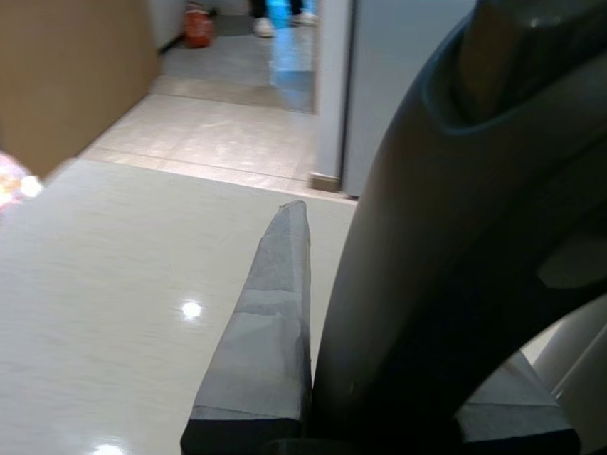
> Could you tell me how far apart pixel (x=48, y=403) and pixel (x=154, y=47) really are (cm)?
251.4 centimeters
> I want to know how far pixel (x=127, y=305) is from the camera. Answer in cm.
Pixel (x=127, y=305) sits about 40.3 centimeters away.
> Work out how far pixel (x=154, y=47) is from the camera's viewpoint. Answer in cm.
Its depth is about 251.0 centimeters.
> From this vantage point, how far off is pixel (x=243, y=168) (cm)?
Roughly 211.7 centimeters from the viewpoint.
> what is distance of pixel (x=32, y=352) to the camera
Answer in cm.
The depth is 36.2 centimeters.
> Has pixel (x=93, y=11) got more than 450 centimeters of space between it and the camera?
No
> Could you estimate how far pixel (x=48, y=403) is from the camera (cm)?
Approximately 32.9 centimeters.
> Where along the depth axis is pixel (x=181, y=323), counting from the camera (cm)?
Approximately 38.7 centimeters.
